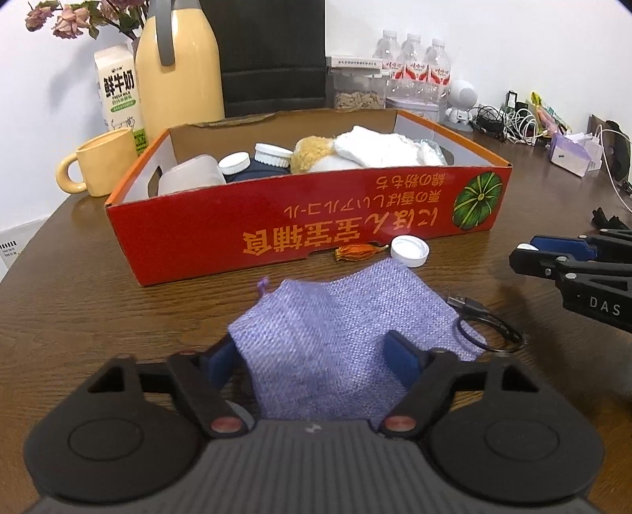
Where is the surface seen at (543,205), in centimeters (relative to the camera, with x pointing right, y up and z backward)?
(31.9, 7.4, -32.2)

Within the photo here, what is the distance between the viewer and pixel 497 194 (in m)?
0.23

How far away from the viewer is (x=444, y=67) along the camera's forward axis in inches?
21.71

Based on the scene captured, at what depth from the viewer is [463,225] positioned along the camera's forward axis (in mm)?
244

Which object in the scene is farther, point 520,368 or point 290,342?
point 290,342

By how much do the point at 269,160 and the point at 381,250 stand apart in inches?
5.78

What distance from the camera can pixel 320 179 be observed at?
0.18m

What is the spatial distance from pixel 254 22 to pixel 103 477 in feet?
2.00

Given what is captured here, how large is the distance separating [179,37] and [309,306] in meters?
0.41

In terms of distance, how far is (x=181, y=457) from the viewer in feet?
0.14

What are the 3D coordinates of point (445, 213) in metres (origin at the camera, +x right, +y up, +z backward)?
(0.107, 0.037, -0.228)

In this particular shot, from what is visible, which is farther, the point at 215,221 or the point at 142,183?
the point at 142,183

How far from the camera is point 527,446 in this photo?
4.0 cm

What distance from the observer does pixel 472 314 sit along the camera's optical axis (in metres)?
0.18

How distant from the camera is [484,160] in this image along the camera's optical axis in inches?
9.84

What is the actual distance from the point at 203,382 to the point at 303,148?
0.24 meters

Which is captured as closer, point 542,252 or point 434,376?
point 434,376
